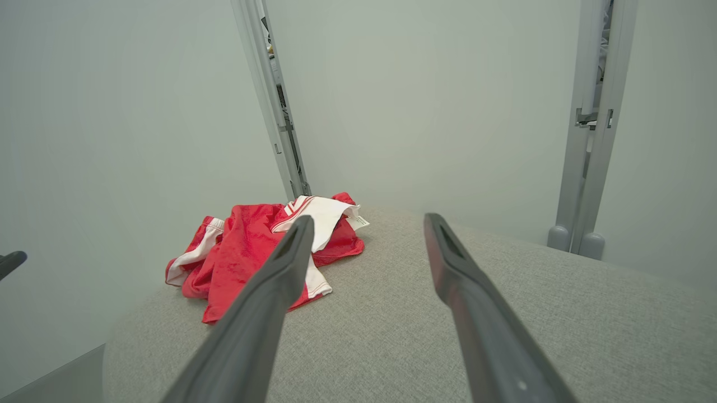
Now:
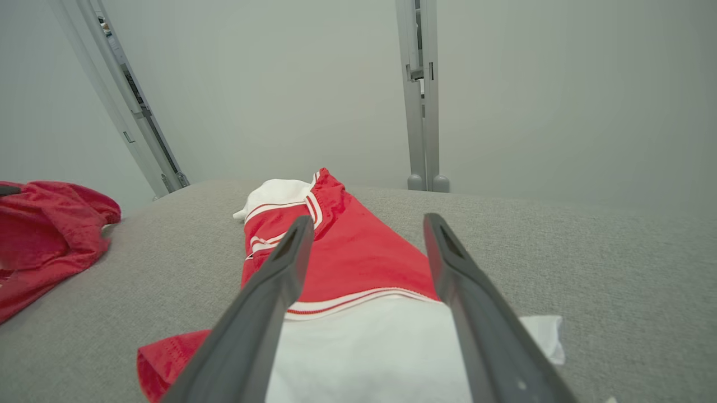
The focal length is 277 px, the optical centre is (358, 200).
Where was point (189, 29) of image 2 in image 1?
[342, 59]
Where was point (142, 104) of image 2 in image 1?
[287, 119]
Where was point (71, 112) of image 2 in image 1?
[241, 124]
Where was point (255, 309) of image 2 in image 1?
on the gripper
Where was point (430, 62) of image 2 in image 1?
[609, 109]
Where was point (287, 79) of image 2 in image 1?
[430, 111]
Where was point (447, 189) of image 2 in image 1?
[597, 250]
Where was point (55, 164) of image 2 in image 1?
[222, 165]
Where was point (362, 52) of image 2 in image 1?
[522, 91]
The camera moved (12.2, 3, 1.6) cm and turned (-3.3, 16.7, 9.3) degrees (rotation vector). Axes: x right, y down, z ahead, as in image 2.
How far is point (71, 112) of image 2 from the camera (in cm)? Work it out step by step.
In image 1: (241, 124)
Lens distortion: too large to triangulate
Depth by eye ≈ 70.8 cm
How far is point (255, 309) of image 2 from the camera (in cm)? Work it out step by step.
In image 1: it moves with the camera, so can't triangulate
Depth by eye ≈ 7.0 cm
